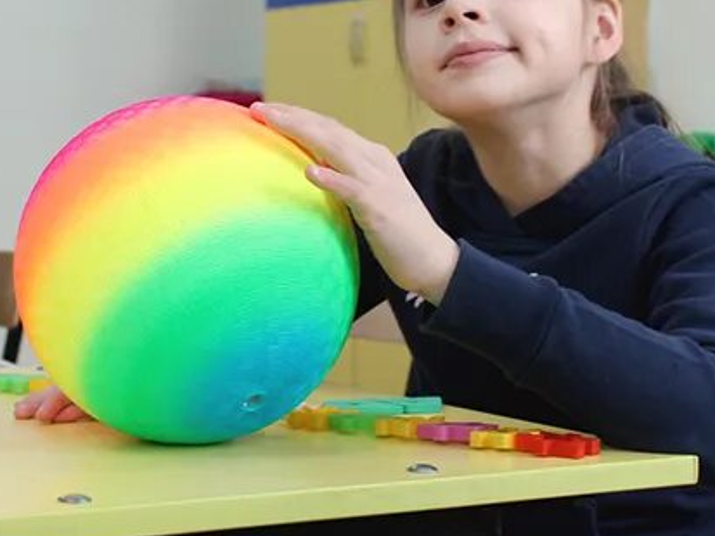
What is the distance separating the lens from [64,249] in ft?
3.66

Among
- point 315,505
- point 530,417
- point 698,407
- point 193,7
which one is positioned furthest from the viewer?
point 193,7

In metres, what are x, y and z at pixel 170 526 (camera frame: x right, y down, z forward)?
(-0.11, 0.15, 0.95)

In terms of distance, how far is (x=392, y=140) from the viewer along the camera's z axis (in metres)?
4.48

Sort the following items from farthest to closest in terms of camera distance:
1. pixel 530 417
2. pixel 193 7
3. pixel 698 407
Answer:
pixel 193 7 → pixel 530 417 → pixel 698 407

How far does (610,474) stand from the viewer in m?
1.12

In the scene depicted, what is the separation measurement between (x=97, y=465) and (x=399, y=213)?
0.27 m

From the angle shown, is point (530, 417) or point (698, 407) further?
point (530, 417)

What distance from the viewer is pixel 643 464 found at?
1139 mm

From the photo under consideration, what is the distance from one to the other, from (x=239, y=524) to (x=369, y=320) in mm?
1098

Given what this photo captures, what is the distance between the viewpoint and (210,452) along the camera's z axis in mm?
1152

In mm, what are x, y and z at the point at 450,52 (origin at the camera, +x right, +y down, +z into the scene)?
(81, -187, 1411)

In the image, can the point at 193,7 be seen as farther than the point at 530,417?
Yes

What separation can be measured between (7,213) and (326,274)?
4.80m

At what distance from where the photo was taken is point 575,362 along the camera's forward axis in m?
1.19

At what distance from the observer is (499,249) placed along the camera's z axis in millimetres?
1530

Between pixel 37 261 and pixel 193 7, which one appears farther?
pixel 193 7

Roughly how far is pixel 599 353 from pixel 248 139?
30 centimetres

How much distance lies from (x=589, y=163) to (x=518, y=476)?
0.52 metres

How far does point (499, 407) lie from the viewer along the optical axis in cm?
149

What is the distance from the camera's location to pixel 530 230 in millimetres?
1523

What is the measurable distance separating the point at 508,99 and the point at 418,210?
283mm

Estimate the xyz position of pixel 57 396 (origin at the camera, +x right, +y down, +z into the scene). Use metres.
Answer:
(-0.24, 0.10, 1.30)
